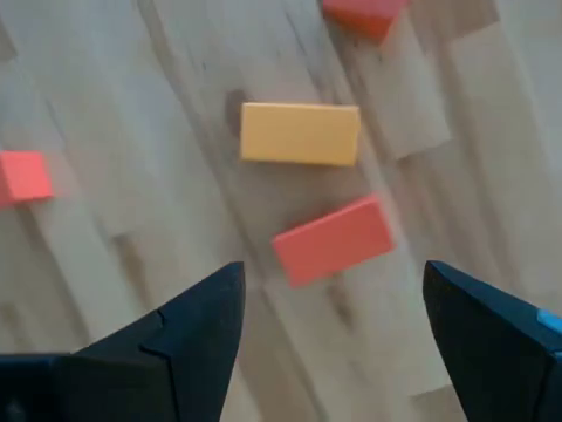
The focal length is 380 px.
Question: If the camera image were accidentally flipped horizontally once, which side of the gripper would the red cube @ [2, 179] be on, left or right?
Answer: right

Question: Suppose the red cube @ [2, 179] and the orange bar @ [301, 131] switched positions. On which side of the red cube @ [2, 179] would the orange bar @ [301, 131] then be, left or right?
Answer: left

